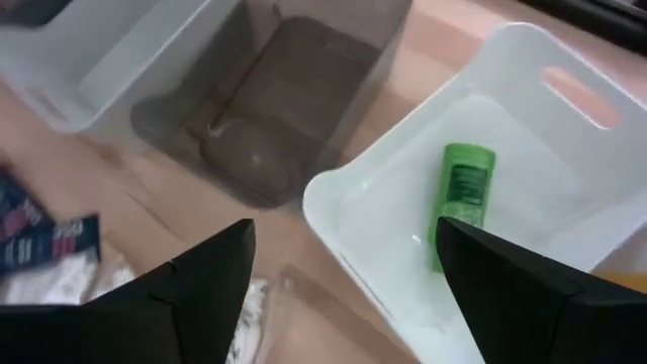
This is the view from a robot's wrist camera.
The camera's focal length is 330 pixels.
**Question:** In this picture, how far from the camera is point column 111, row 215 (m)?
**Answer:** 0.304 metres.

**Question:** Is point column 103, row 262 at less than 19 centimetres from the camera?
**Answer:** No.

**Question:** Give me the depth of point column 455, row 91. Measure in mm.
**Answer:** 275 millimetres.

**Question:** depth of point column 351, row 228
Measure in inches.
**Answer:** 10.6 inches.

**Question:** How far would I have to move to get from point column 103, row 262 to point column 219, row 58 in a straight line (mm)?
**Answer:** 209 millimetres.

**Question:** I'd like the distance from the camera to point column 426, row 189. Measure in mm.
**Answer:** 270 millimetres.

